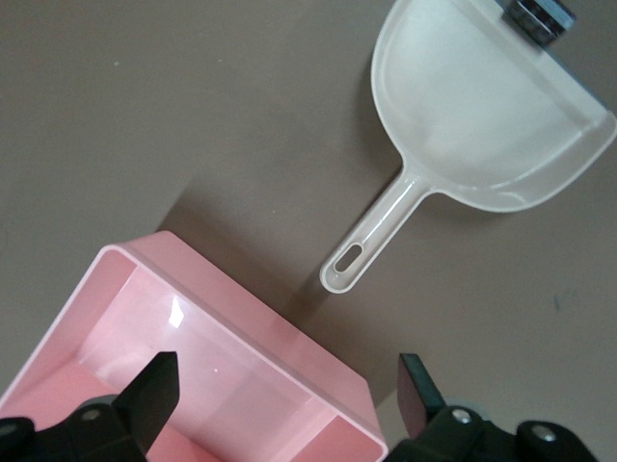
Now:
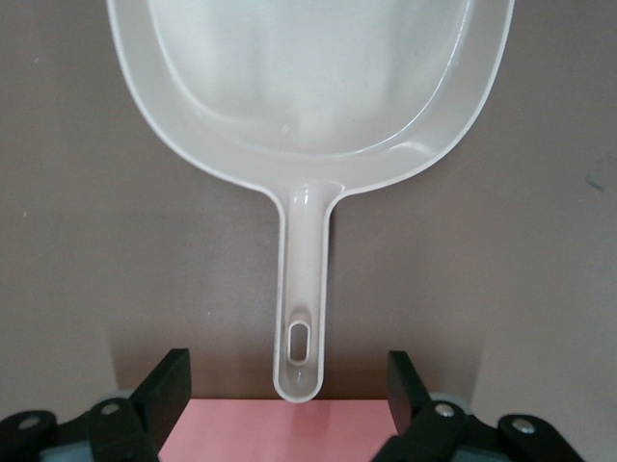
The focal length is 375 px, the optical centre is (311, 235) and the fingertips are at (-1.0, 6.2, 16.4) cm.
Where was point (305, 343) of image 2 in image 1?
[350, 262]
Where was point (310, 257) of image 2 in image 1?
[393, 216]
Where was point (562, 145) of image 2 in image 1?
[556, 266]
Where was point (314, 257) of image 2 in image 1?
[395, 217]
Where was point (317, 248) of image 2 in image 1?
[400, 213]
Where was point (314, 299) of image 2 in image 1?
[376, 242]
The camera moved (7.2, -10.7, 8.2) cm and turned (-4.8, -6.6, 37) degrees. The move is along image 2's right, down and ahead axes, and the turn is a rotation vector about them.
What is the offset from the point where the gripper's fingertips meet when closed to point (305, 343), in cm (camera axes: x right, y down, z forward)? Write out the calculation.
Same point in image 1: (350, 262)
Lens distortion: small
Corrected for the turn = (350, 262) rotated by (4.8, 6.6, -37) degrees = (390, 190)
Shift in y = 190 - 343 = -153 px
Pixels from centre = 190 - 235 = -45 px
Depth = (focal length · move down - pixels from centre · move ahead) / shift = (375 · (-10.7) - (-45) · 8.2) / (-153) = (-4012.5 - (-369)) / (-153) = -3643.5 / (-153) = 23.8 cm
Right of the camera = (x - centre x) · depth / focal length = (305 - 311) · 23.8 / 375 = -0.4 cm
Down from the camera = (y - centre y) · depth / focal length = (343 - 235) · 23.8 / 375 = 6.9 cm
Offset = (right, down, depth) - fingertips = (-0.4, 6.9, 23.8) - (-1.0, 6.2, 16.4) = (0.6, 0.7, 7.4) cm
Is that point where the fingertips would close? no
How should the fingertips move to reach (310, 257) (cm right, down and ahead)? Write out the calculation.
Same point in image 1: (393, 216)
Lens distortion: small
Corrected for the turn = (393, 216) rotated by (4.8, 6.6, -37) degrees = (398, 124)
Shift in y = 124 - 257 = -133 px
Pixels from centre = 124 - 235 = -111 px
Depth = (focal length · move down - pixels from centre · move ahead) / shift = (375 · (-10.7) - (-111) · 8.2) / (-133) = (-4012.5 - (-910.2)) / (-133) = -3102.3 / (-133) = 23.3 cm
Right of the camera = (x - centre x) · depth / focal length = (310 - 311) · 23.3 / 375 = -0.1 cm
Down from the camera = (y - centre y) · depth / focal length = (257 - 235) · 23.3 / 375 = 1.4 cm
Offset = (right, down, depth) - fingertips = (-0.1, 1.4, 23.3) - (-1.0, 6.2, 16.4) = (0.9, -4.8, 6.9) cm
Is that point where the fingertips would close? no
